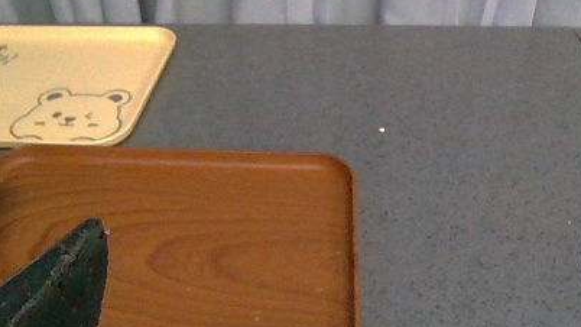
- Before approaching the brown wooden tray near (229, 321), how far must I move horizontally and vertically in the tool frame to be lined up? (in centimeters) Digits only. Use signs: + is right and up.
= -5.3, -23.1
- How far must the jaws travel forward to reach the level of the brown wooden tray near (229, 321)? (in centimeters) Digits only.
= 17.2
